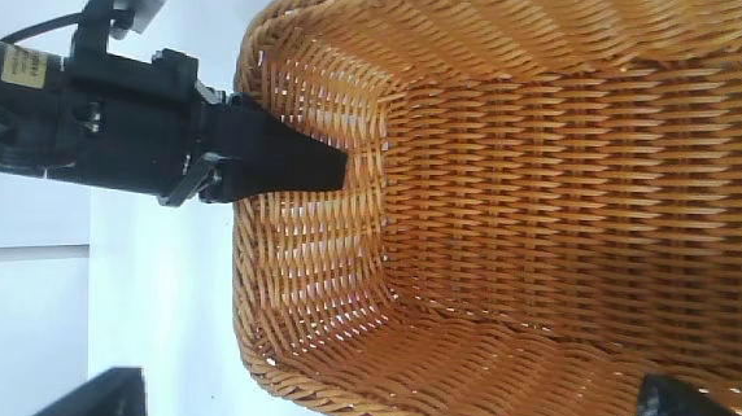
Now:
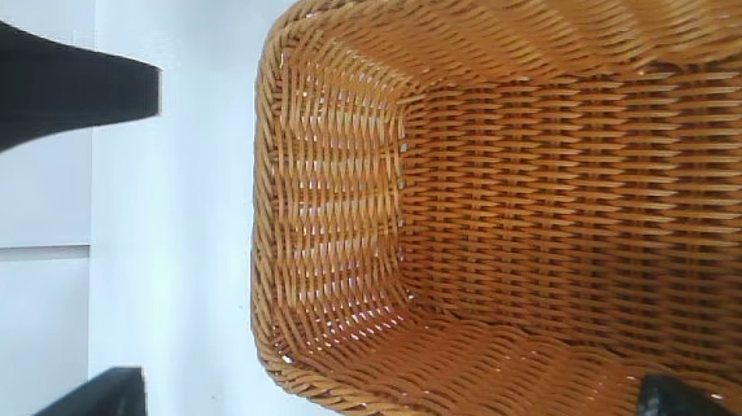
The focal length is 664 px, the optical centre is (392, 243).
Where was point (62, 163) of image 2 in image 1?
hidden
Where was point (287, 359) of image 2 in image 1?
[271, 362]
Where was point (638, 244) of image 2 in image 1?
[624, 240]
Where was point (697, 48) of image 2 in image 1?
[678, 45]
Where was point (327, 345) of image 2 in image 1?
[312, 346]
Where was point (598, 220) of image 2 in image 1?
[583, 217]
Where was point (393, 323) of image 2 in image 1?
[378, 323]
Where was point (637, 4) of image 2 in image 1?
[620, 0]
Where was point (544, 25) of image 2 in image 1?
[527, 21]
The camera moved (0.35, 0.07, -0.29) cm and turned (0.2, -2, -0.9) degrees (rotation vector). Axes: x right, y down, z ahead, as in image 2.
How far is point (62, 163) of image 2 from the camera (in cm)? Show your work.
Match in image 1: hidden, so can't triangulate
Depth ≈ 72.2 cm
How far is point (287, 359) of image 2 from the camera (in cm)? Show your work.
Match in image 1: (271, 362)
Lens distortion: small
Corrected for the turn = (271, 362) rotated by (-0.2, 2, 0.9) degrees = (293, 362)
Shift in x = 293 - 287 = 6 px, too small to triangulate
Depth ≈ 31.4 cm
